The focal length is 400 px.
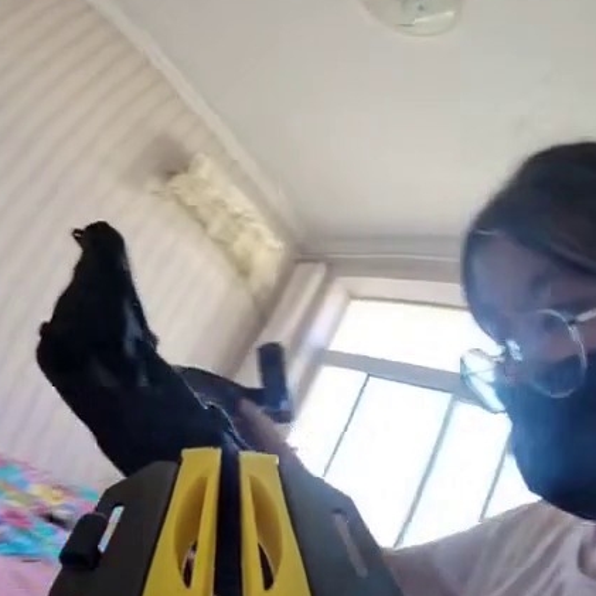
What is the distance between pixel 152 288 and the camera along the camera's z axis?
274.1 centimetres

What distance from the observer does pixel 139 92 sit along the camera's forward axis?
2686 millimetres

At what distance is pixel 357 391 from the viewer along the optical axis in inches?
117.87

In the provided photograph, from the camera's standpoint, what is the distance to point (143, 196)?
8.854 ft

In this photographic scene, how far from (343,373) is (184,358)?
48.93 inches

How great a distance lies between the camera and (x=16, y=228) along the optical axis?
205.1 cm

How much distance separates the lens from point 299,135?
2973 millimetres

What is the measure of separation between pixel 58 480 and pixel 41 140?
86.10 inches

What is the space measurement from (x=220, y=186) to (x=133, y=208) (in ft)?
2.038

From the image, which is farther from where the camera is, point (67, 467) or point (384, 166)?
point (384, 166)

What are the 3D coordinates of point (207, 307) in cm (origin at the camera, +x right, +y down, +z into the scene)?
(-69.8, 6.1, 309.4)

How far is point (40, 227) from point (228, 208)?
4.248 ft

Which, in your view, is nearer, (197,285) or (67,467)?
(67,467)

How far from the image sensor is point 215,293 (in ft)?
10.333

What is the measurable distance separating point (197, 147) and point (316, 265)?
1.351 meters

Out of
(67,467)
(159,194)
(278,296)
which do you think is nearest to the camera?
(67,467)

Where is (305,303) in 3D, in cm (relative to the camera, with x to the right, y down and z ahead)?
(5.7, 4.3, 333.4)

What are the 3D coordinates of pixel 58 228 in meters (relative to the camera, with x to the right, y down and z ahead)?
(-1.432, -0.525, 2.249)

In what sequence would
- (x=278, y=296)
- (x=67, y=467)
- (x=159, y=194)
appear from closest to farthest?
(x=67, y=467)
(x=159, y=194)
(x=278, y=296)

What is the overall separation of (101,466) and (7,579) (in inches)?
69.11

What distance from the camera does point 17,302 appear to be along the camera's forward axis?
2.045 meters

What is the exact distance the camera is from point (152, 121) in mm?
2757

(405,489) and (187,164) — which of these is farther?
(187,164)
